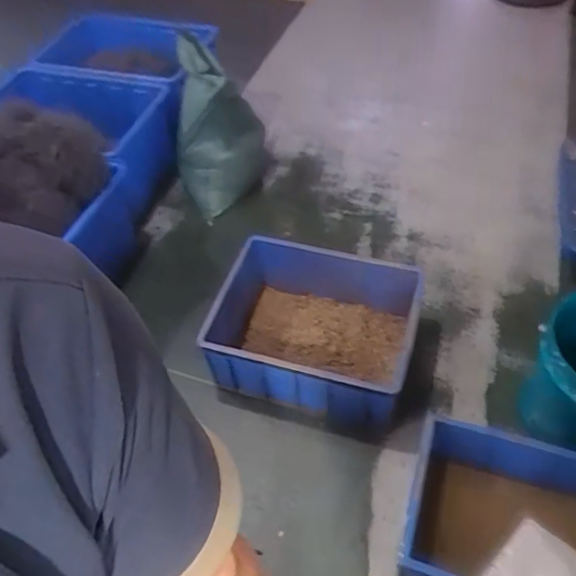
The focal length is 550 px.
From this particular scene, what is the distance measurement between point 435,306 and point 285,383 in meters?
0.588

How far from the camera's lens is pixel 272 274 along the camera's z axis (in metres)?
1.711

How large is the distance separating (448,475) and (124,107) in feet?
5.111

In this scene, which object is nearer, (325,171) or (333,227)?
(333,227)

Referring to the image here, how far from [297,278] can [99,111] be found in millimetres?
958

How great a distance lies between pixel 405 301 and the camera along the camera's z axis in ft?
5.152

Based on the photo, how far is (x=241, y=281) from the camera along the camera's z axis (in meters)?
1.784

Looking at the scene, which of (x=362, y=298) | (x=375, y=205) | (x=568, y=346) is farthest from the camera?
(x=375, y=205)

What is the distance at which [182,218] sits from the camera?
2.019 m

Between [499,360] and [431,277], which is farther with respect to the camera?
[431,277]

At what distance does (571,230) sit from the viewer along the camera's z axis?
1.825 m

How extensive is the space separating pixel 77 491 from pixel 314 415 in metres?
1.323

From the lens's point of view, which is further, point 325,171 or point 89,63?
point 325,171

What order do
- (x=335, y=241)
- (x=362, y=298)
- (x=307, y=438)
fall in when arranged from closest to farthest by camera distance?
(x=307, y=438) → (x=362, y=298) → (x=335, y=241)

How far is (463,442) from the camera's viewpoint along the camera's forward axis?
4.453ft

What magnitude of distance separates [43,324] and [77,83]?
6.428 ft

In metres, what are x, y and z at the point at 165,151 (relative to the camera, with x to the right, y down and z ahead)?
(-0.435, -0.486, 1.946)

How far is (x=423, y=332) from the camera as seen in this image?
172.1cm

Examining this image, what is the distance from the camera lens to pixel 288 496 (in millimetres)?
1382

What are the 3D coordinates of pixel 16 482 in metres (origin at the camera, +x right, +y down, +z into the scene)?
(-0.100, 0.072, 0.203)

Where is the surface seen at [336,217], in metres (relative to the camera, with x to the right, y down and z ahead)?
(0.171, -0.246, 1.920)

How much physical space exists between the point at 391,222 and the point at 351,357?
0.578m

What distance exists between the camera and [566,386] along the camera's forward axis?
127.4 cm
